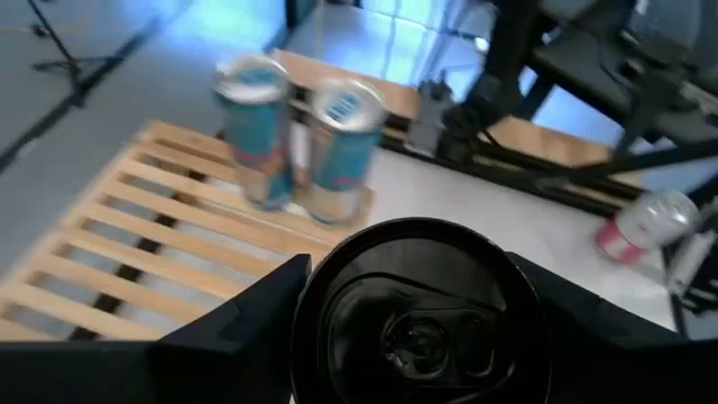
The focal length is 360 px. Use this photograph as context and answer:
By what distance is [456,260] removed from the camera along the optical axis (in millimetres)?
88

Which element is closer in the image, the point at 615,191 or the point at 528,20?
the point at 528,20

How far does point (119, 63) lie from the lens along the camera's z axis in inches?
74.93

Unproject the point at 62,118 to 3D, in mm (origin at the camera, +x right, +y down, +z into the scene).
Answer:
(-1395, -409, 1671)

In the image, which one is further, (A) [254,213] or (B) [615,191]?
(B) [615,191]

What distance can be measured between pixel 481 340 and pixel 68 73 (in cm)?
232.6

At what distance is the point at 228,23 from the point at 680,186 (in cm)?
235.8

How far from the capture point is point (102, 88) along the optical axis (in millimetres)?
1797

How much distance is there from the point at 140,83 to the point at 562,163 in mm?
1985

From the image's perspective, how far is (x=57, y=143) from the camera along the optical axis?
1.59 metres

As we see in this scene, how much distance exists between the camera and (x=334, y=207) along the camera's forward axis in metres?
0.31

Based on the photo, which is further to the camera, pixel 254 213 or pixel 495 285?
pixel 254 213

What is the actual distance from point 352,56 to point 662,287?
2.02 m

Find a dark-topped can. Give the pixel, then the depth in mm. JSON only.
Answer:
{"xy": [417, 320], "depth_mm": 85}

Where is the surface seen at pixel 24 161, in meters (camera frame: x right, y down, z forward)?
(-1.435, -0.192, 1.526)

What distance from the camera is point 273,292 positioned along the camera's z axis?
7.8 centimetres

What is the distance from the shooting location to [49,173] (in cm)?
150.5

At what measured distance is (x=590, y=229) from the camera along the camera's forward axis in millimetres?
589
